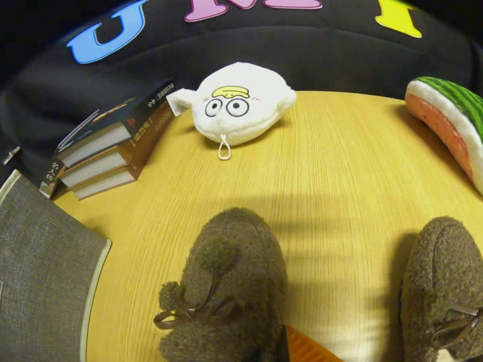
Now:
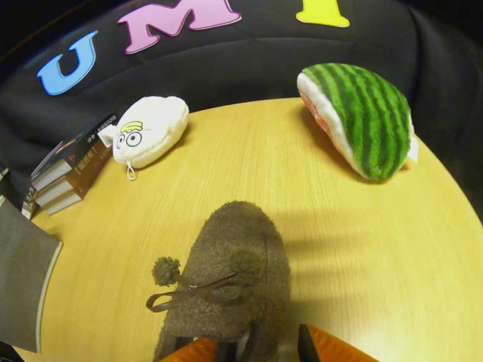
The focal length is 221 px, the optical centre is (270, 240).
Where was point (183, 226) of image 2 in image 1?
[350, 230]
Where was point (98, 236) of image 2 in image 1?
[189, 233]
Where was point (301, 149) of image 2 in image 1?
[428, 157]
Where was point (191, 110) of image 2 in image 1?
hidden
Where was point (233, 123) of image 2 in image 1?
[336, 112]
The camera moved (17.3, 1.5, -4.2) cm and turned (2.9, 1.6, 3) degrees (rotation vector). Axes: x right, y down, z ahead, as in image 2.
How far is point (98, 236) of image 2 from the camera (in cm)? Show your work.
Match in image 1: (189, 233)
Lens distortion: too large to triangulate
Depth by eye ≈ 26.9 cm
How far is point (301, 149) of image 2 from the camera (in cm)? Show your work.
Match in image 1: (428, 157)
Lens distortion: too large to triangulate
Depth by eye ≈ 29.8 cm
